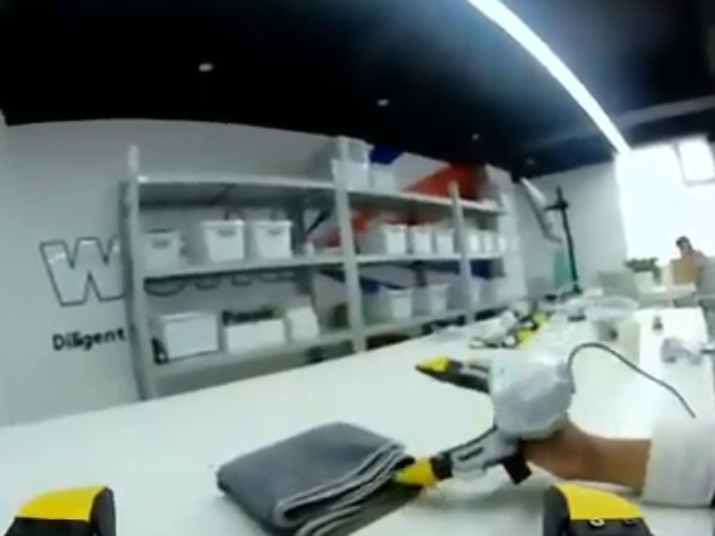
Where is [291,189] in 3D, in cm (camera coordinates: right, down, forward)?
(-48.5, -59.2, 286.2)

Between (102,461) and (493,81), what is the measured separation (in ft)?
12.801

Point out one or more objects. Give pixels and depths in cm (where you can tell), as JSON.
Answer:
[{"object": "cable", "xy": [611, 351]}, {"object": "grey towel", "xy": [313, 478], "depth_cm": 34.2}]

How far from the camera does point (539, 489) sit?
0.333 m

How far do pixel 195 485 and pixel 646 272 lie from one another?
3.747 metres

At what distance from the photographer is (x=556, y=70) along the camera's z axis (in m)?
2.696

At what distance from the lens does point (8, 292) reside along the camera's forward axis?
1784 mm

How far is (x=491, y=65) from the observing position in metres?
2.986

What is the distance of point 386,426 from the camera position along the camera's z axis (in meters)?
0.613

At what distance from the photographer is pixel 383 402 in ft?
2.480

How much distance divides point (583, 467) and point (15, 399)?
2869mm

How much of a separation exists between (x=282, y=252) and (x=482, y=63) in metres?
2.371

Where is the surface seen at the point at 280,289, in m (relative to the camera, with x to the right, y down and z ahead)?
(-0.638, 0.170, 3.189)

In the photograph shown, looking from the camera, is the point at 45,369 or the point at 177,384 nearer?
the point at 45,369

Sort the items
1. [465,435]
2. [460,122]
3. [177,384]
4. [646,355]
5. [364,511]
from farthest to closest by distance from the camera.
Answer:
[460,122]
[177,384]
[646,355]
[465,435]
[364,511]

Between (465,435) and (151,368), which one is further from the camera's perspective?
(151,368)

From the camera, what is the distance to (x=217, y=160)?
2990 millimetres

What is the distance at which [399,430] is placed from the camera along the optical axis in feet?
1.921
